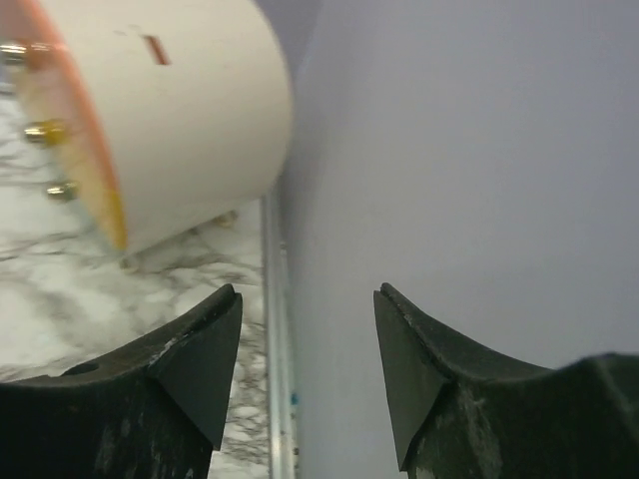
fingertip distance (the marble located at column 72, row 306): 34.8 centimeters
